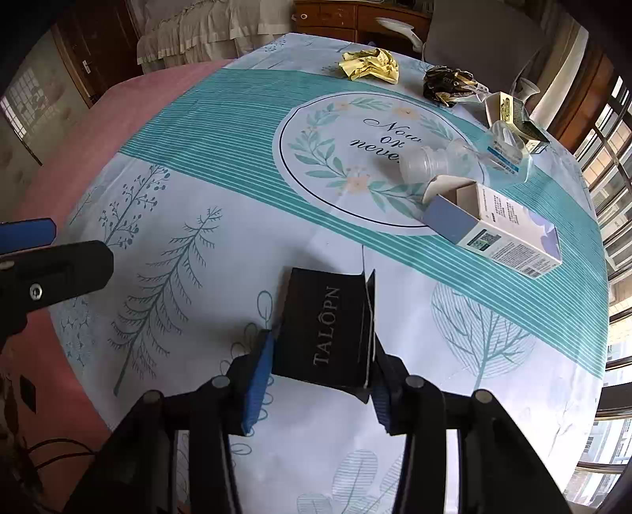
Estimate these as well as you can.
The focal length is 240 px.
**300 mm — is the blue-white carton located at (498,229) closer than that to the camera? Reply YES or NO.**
YES.

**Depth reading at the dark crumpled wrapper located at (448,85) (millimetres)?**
177

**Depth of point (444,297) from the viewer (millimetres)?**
134

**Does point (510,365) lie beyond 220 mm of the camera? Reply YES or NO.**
NO.

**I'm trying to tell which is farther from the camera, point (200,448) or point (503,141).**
point (503,141)

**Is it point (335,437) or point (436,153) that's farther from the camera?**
point (436,153)

